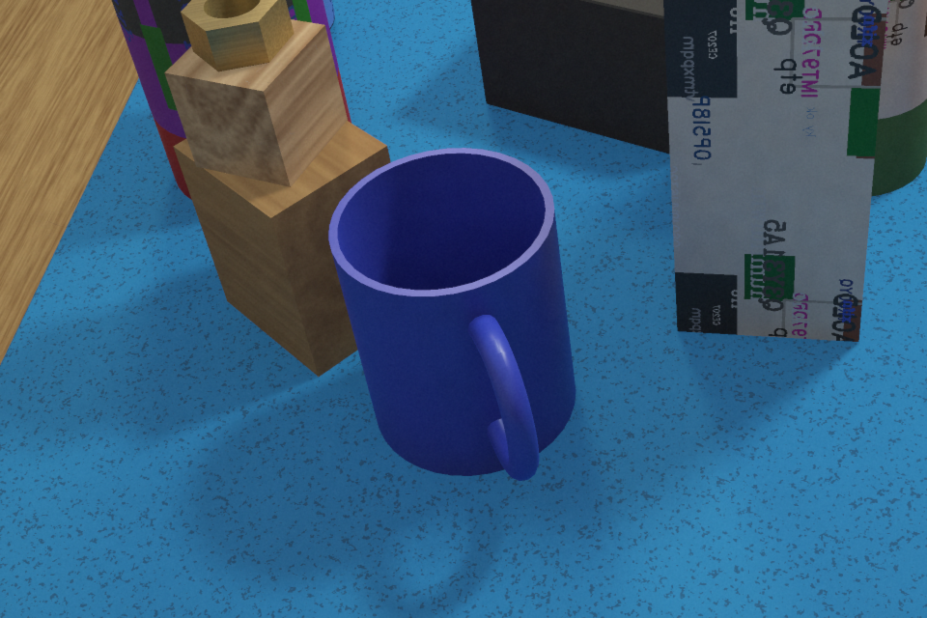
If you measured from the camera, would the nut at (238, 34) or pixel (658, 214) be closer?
The nut at (238, 34)

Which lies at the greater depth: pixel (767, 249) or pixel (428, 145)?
Pixel (428, 145)

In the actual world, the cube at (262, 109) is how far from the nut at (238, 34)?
2.7 cm

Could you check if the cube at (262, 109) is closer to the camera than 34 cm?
No

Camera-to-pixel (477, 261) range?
53.0 cm

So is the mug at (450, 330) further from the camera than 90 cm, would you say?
No

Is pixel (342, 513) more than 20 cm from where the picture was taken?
Yes

